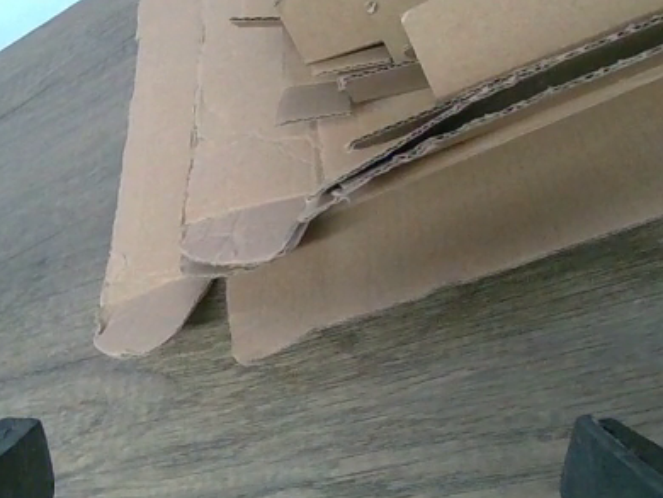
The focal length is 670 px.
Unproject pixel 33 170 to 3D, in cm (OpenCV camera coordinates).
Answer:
(-17.5, -4.6, 37.8)

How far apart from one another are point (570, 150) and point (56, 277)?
0.784 feet

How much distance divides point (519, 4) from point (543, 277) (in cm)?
7.7

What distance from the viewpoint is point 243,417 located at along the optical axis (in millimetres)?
224

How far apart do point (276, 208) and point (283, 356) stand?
0.175ft

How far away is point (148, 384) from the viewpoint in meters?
0.252

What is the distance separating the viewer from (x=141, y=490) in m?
0.230

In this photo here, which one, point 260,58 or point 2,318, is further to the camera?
point 2,318

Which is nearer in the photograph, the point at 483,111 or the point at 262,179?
the point at 483,111

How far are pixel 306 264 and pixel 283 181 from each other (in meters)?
0.041

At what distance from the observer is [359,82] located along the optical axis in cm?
21.9

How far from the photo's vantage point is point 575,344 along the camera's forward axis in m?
0.183

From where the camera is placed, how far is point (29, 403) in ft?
0.922

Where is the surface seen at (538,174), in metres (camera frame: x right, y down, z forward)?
(0.061, -0.022, 0.199)

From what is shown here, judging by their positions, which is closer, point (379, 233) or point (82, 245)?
point (379, 233)

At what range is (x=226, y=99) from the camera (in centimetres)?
29.2

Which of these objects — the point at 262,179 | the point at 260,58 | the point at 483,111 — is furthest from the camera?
the point at 260,58

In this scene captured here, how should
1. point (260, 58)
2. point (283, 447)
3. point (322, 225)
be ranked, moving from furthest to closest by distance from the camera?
point (260, 58) > point (322, 225) > point (283, 447)

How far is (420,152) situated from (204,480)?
129 mm

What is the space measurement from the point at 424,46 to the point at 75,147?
25.0cm

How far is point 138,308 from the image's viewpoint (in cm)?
25.8

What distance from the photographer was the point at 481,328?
0.198 metres

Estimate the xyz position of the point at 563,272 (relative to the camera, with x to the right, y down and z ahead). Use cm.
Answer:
(6.6, 0.7, 19.3)
